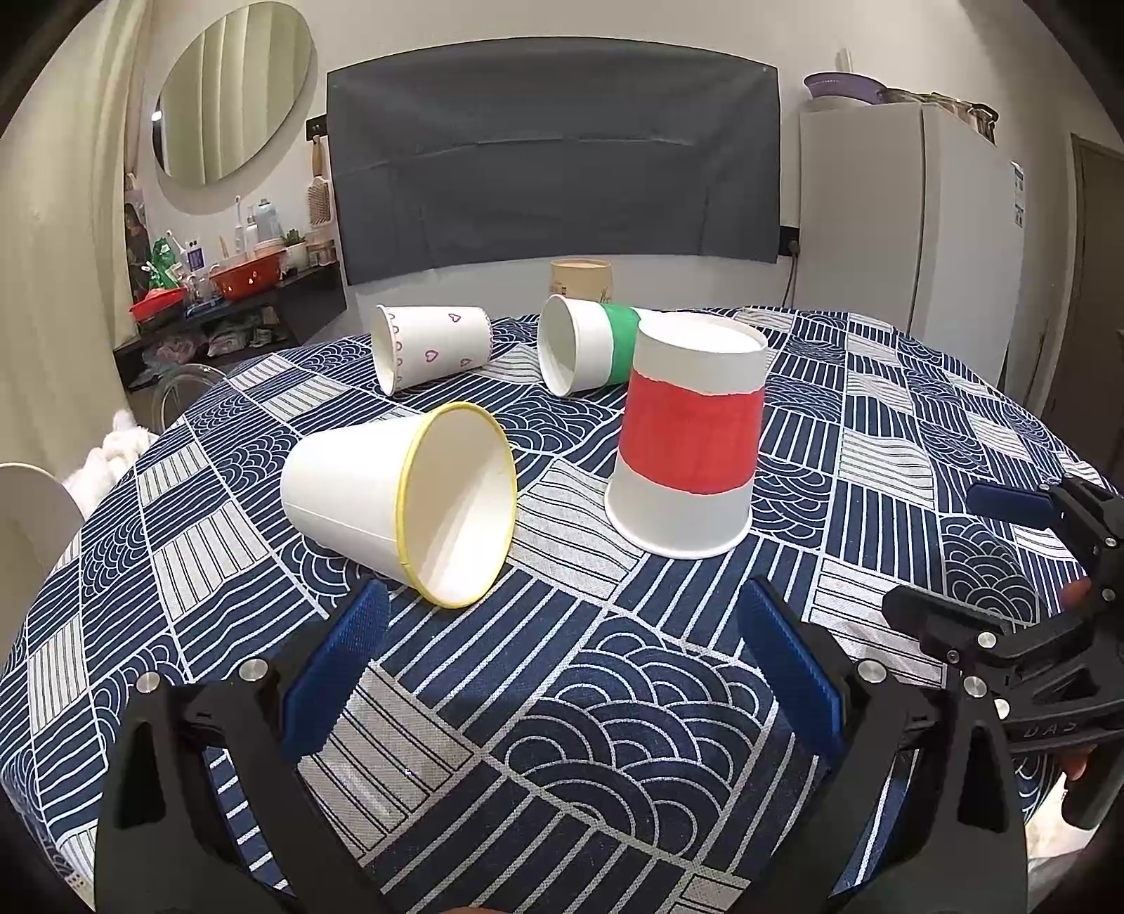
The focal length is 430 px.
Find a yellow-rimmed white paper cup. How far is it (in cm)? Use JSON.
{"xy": [400, 528], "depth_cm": 12.3}
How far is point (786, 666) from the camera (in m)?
0.08
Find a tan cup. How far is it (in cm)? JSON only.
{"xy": [579, 277], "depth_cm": 32.6}
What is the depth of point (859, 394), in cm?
31.5
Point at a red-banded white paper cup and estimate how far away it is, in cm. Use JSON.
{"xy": [681, 486], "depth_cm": 16.8}
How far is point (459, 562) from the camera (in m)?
0.17
